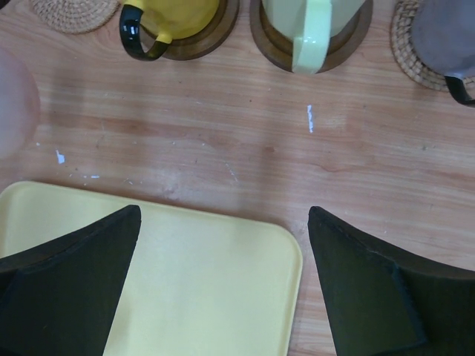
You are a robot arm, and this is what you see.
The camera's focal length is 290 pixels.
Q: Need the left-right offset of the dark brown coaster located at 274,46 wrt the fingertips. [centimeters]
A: right by 4.2
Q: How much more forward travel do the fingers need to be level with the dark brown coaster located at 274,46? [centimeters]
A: 17.9
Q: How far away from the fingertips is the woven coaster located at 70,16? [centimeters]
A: 27.1
